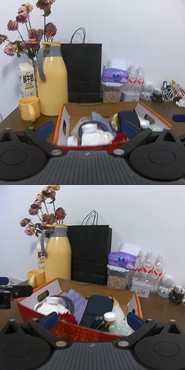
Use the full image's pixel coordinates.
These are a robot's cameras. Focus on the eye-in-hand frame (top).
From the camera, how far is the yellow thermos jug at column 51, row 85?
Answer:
Maybe 40 centimetres.
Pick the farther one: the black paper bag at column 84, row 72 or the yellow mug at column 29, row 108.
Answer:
The black paper bag is the more distant one.
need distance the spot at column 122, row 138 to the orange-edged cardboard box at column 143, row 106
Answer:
Looks like 23 centimetres.
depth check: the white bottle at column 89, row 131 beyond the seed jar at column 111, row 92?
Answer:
No.
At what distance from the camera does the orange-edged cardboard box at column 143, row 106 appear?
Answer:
Somewhere near 41 centimetres.
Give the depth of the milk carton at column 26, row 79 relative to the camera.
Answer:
Roughly 45 centimetres.
